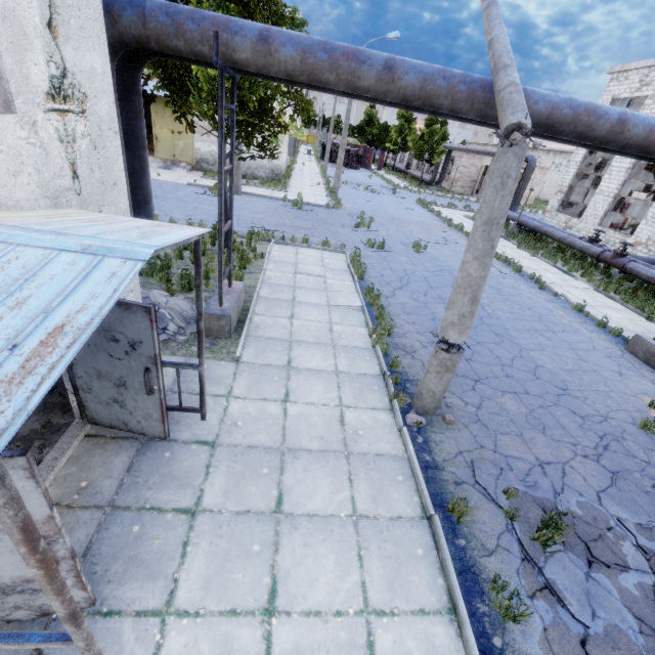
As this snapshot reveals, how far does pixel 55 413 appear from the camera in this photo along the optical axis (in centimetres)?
474

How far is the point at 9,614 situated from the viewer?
2811 mm

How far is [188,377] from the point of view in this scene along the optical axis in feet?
19.6

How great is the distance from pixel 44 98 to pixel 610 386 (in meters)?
11.7

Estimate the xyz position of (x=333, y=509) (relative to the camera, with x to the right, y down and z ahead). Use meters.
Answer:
(0.07, 2.41, 4.34)

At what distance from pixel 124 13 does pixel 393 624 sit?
8213mm

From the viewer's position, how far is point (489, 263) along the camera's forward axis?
16.4 ft

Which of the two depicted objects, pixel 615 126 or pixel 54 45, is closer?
pixel 54 45

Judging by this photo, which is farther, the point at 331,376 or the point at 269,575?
the point at 331,376

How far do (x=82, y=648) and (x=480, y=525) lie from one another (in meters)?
4.42

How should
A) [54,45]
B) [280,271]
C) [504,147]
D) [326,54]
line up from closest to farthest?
1. [54,45]
2. [504,147]
3. [326,54]
4. [280,271]

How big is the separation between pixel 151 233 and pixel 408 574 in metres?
4.60

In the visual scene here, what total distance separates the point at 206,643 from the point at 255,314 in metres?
6.19

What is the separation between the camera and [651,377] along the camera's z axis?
8.98 meters

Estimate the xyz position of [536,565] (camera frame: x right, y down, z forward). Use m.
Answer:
(2.63, 2.99, 4.12)

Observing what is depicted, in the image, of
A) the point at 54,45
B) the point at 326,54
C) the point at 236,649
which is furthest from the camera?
the point at 326,54

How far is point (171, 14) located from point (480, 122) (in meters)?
5.43

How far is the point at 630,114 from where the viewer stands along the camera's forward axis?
552 centimetres

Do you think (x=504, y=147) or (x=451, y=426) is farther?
(x=451, y=426)

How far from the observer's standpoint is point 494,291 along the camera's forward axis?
1288 centimetres

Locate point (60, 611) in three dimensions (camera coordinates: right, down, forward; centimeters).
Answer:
(-154, 164, 190)

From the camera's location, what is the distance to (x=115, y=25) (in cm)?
454

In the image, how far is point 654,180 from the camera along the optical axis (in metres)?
26.8
